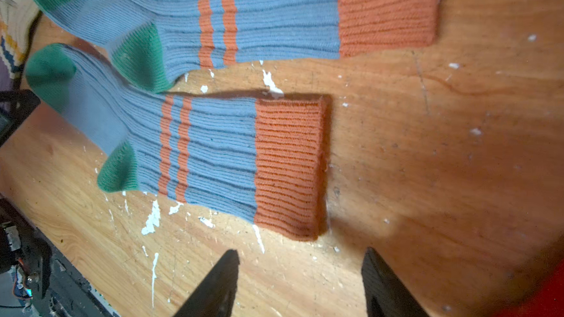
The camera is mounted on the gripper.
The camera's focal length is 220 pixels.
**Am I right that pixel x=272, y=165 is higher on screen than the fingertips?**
yes

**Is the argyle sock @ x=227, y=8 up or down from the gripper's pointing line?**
up

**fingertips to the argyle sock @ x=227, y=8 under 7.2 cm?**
no

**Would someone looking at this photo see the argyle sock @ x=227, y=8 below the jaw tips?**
no

